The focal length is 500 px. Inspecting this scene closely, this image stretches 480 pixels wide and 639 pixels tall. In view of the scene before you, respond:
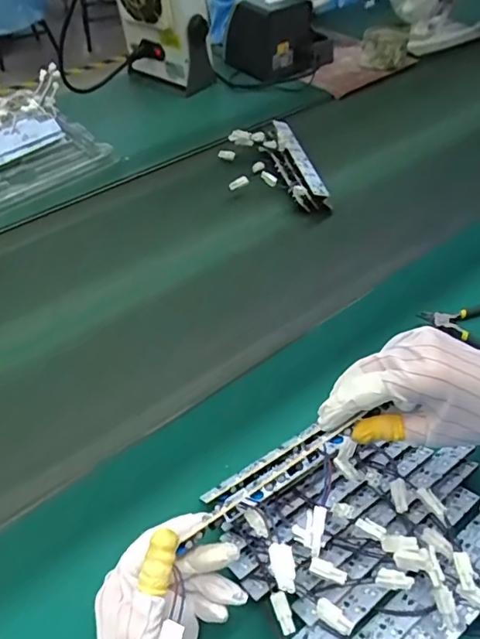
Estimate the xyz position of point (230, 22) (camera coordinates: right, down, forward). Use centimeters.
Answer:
(-2.0, -59.9, 100.1)

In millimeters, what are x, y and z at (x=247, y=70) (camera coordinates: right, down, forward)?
(15, -520, 1033)

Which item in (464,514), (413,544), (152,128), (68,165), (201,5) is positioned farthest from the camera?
(152,128)

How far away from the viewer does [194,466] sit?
0.476m

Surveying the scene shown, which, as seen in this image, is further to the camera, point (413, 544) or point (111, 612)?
point (413, 544)

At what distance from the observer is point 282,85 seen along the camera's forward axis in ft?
3.311

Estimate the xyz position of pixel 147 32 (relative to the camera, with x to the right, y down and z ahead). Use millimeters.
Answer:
(-177, -549, 947)

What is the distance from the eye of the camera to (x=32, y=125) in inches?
32.78

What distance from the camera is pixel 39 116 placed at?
0.852 meters

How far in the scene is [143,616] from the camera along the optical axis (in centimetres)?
29.2

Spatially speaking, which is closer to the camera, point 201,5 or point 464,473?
point 464,473

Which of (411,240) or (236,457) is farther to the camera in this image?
(411,240)

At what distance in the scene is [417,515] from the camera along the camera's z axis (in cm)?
39.7

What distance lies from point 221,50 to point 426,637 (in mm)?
1146

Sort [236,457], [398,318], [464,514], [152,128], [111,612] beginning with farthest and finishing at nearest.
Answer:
[152,128], [398,318], [236,457], [464,514], [111,612]

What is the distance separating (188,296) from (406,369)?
0.432 metres

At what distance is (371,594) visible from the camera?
0.360 meters

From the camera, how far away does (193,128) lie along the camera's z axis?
101.0 centimetres

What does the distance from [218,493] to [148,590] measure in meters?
0.118

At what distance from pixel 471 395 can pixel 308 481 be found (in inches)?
6.52

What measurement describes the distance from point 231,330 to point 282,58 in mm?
594

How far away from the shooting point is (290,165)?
0.728 m

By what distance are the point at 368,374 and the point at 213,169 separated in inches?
19.68
